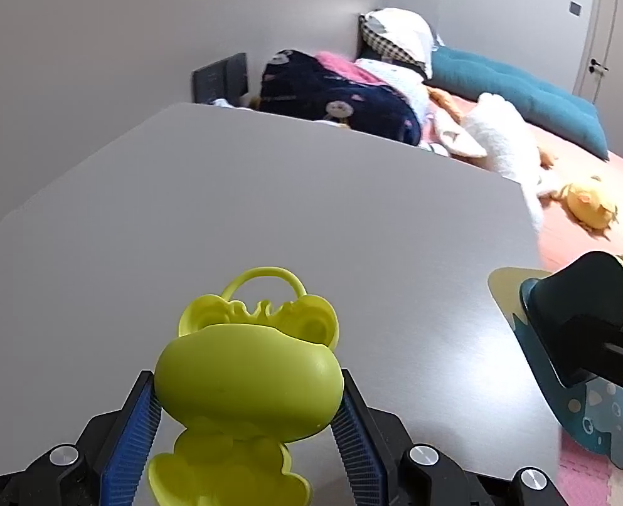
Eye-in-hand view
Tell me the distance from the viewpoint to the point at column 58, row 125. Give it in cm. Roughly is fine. 33 cm
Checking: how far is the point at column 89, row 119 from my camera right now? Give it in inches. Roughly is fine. 15 in
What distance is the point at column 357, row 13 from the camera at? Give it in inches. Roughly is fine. 60 in
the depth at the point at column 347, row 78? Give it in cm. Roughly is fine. 68 cm
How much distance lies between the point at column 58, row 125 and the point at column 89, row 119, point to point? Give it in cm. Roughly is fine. 5 cm
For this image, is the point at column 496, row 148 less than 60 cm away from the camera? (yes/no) no
